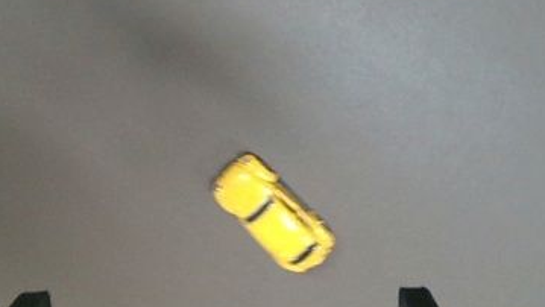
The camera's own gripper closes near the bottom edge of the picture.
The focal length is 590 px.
The straight-line distance between the gripper tips and the yellow beetle car at (284, 225) is 29.0 cm.
